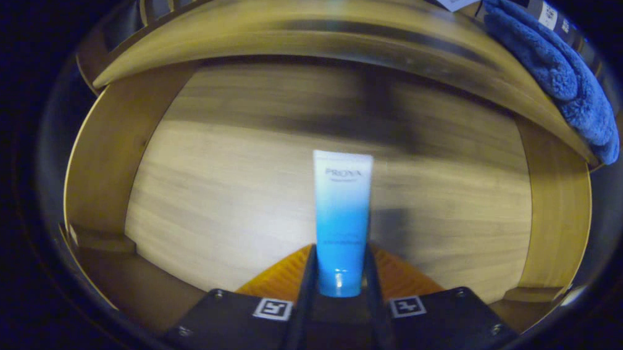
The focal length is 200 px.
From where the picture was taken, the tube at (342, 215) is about 0.11 m away.
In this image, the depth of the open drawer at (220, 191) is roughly 0.17 m.
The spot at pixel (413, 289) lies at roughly 0.07 m from the camera.
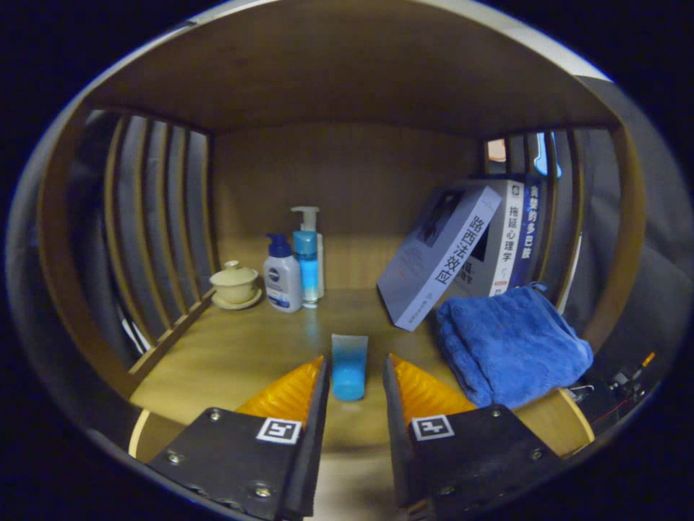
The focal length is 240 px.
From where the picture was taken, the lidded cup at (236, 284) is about 0.35 m away.
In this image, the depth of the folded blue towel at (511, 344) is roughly 0.18 m.
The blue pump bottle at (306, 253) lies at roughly 0.37 m from the camera.
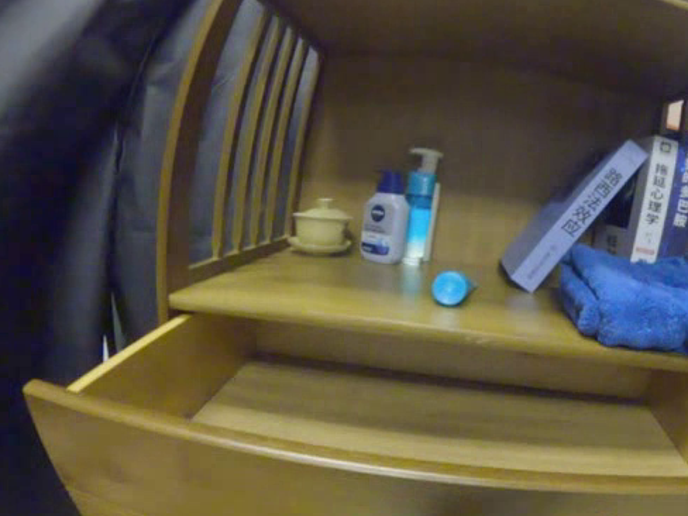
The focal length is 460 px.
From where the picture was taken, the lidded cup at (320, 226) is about 0.64 m away.
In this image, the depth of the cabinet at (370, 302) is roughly 0.44 m.
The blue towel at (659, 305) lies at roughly 0.31 m from the camera.
